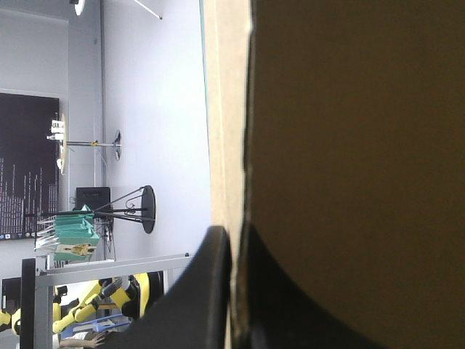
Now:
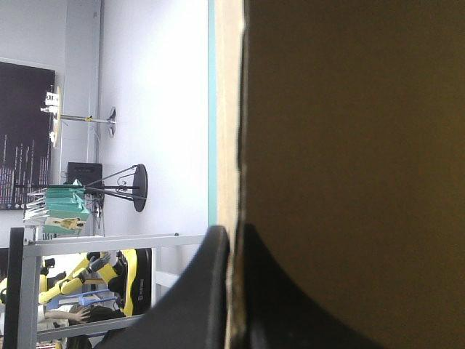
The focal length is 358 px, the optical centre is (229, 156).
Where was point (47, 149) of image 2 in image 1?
[55, 176]
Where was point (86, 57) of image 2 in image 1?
[89, 83]
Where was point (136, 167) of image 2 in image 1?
[143, 189]
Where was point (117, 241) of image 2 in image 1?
[128, 265]
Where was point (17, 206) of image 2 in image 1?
[27, 234]
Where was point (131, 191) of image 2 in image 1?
[139, 213]
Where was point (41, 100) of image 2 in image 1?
[46, 128]
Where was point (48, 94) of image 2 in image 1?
[53, 121]
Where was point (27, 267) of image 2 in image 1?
[40, 297]
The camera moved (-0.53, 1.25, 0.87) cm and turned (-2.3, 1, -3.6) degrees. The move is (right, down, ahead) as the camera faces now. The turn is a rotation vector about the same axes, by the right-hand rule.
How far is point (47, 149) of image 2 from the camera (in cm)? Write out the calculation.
Match in image 1: (55, 176)
Lens distortion: small
Without the rotation = (55, 176) rotated by (2.3, -1, 3.6) degrees = (47, 150)
Shift in y = 150 - 149 = 1 px, too small to triangulate
Depth by eye ≈ 356.6 cm
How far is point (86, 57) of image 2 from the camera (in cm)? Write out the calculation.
Match in image 1: (89, 83)
Lens distortion: small
Without the rotation = (89, 83) rotated by (2.3, -1, 3.6) degrees = (86, 58)
Shift in y = 58 - 57 = 1 px, too small to triangulate
Depth by eye ≈ 395.7 cm
